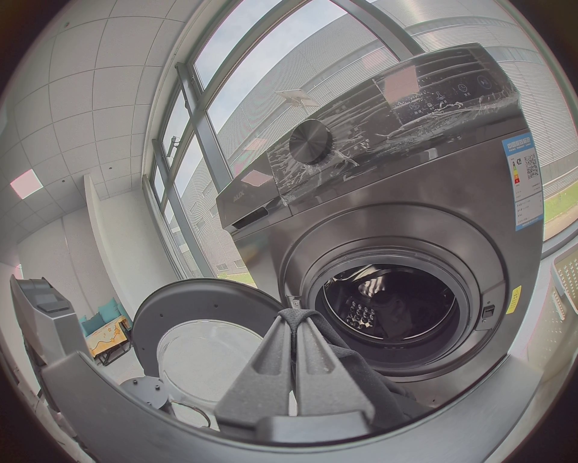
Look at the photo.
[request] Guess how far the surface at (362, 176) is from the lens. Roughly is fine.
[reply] The range from the camera to the surface at (362, 176) is 7 inches.
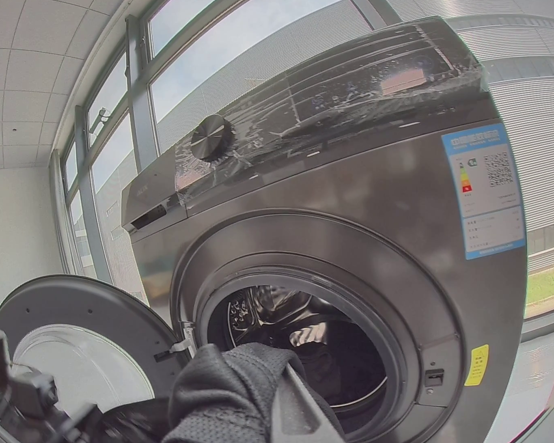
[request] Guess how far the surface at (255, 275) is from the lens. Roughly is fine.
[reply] The range from the camera to the surface at (255, 275) is 10 inches.
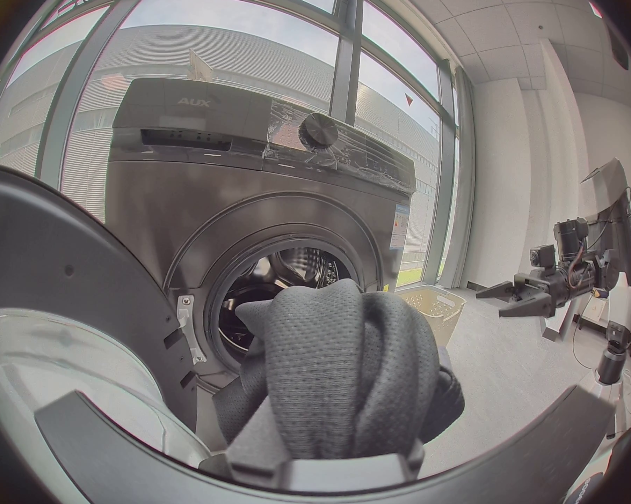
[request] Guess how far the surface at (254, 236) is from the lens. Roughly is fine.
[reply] The range from the camera to the surface at (254, 236) is 11 inches.
